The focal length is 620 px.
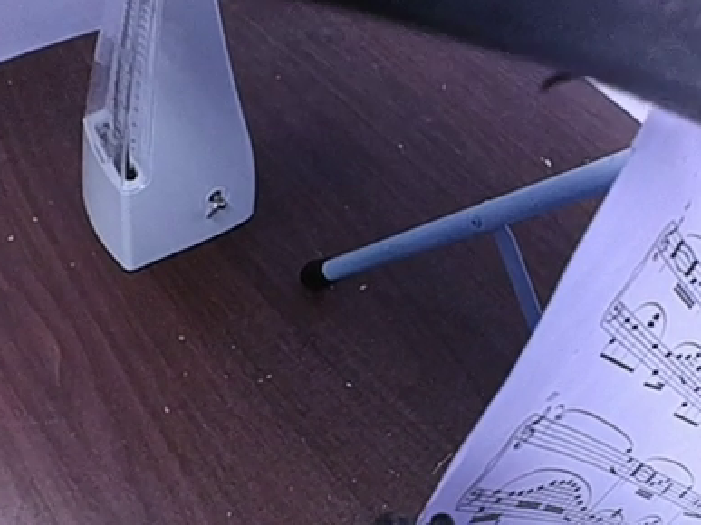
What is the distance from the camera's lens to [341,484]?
1.088ft

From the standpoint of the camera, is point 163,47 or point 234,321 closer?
point 163,47

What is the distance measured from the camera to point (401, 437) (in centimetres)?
35.6

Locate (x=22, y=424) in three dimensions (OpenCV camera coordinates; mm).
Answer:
(-187, 94, 310)

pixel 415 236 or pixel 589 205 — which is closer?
pixel 415 236

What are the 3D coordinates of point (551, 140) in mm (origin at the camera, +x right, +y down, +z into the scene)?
(194, -117, 564)

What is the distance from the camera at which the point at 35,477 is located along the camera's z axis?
295mm

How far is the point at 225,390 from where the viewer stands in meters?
0.353

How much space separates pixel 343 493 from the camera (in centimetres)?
32.9

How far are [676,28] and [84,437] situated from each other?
0.349 m

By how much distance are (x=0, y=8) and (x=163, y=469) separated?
18.34 inches

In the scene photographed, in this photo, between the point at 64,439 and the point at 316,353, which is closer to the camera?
the point at 64,439

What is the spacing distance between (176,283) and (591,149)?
413 mm

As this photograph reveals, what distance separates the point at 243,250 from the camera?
417 millimetres

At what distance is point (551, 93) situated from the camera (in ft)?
2.020

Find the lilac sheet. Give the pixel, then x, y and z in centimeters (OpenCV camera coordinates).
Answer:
[689, 323], at (6.8, 1.3, 11.1)

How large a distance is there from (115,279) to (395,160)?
0.244m

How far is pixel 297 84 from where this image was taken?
0.538 meters
